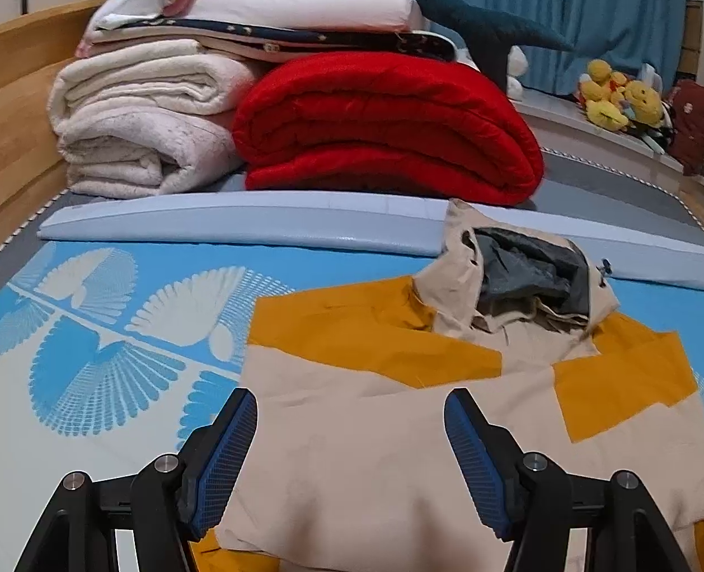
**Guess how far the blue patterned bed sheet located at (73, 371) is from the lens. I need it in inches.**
Around 12.4 in.

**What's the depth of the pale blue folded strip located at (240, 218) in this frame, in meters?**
Around 0.514 m.

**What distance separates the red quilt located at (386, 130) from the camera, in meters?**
Around 0.519 m.

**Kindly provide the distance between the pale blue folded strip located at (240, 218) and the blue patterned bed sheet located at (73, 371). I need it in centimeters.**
Around 33.6 cm.

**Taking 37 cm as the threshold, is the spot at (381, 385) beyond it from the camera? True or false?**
False.

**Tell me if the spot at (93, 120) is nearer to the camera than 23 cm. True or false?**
False.

